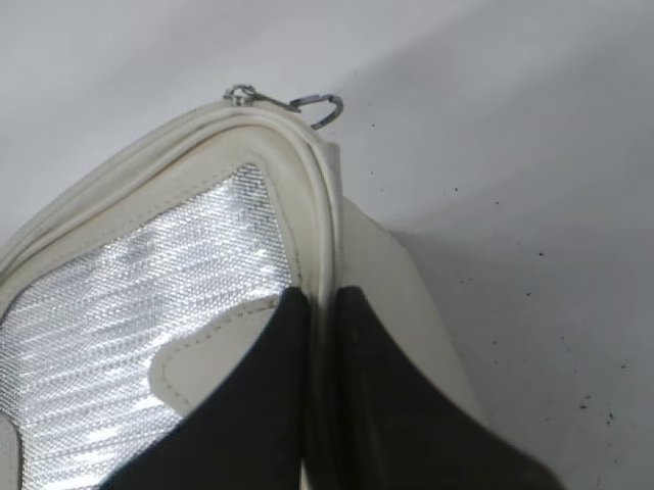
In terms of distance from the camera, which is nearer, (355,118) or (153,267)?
(153,267)

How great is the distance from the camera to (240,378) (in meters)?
0.081

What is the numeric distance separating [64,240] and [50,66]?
0.833 ft

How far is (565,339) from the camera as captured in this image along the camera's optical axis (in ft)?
0.612

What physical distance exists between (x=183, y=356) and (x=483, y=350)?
116 millimetres

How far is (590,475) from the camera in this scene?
17.3 cm

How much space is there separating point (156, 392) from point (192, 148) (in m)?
0.073

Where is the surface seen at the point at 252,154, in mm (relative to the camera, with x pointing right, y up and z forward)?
(-22, 21, 146)

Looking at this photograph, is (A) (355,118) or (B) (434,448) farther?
(A) (355,118)

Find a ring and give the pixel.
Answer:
(306, 101)

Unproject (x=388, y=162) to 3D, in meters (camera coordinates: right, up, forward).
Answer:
(0.028, 0.030, 0.236)

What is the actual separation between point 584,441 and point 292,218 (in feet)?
0.433

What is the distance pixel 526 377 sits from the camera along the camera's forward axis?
0.618 ft

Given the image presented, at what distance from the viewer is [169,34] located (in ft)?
1.063

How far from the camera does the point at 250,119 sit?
148 millimetres

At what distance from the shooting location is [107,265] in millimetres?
163

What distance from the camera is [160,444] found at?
6.4 centimetres

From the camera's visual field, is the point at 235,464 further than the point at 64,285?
No
